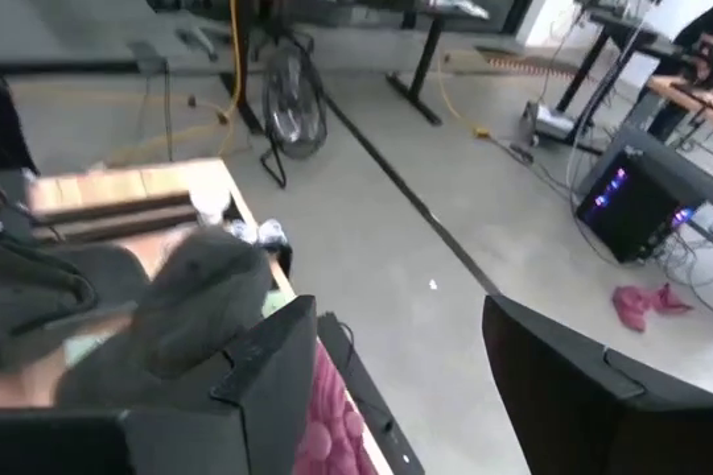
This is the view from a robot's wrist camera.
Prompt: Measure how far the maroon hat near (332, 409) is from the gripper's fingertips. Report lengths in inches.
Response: 7.6 inches.

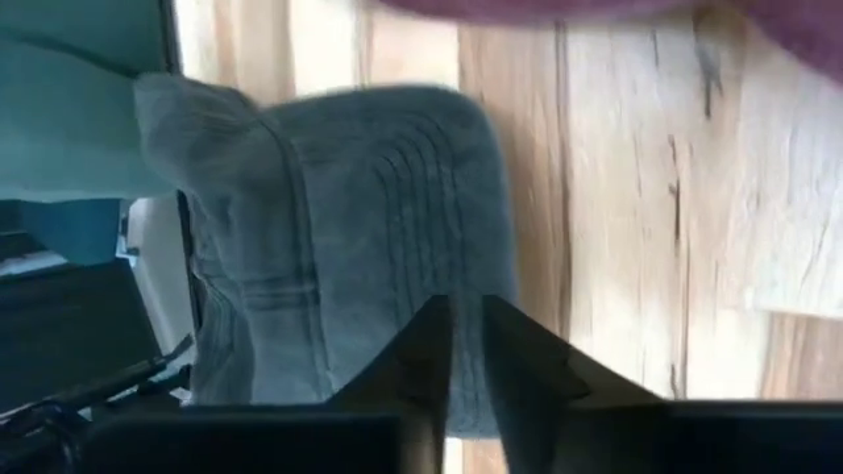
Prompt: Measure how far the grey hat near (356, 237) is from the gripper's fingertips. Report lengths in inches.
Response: 2.0 inches.

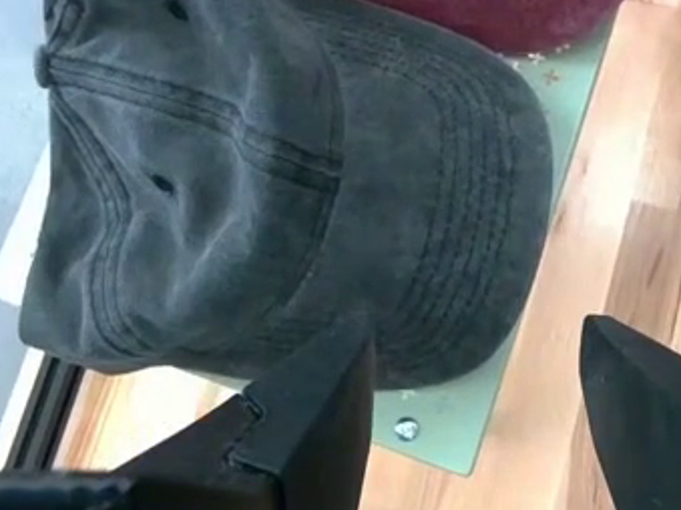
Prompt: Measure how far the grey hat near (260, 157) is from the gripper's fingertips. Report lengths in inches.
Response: 5.0 inches.

